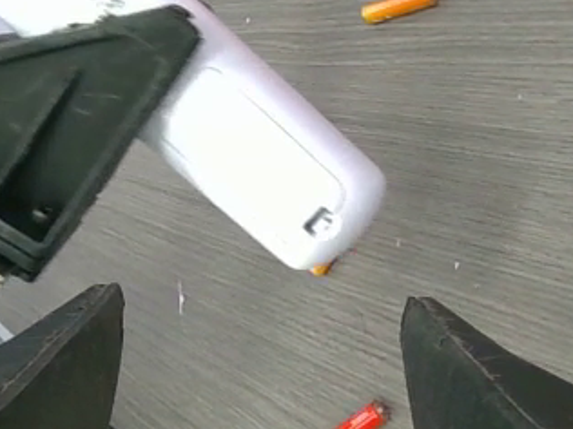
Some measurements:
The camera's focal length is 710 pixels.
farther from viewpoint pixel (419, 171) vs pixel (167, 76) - Pixel (419, 171)
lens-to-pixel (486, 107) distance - 32 centimeters
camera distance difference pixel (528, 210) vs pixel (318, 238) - 7 centimeters
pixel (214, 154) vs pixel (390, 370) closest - Pixel (214, 154)
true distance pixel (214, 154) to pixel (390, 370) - 16 centimeters
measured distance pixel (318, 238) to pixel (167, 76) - 7 centimeters
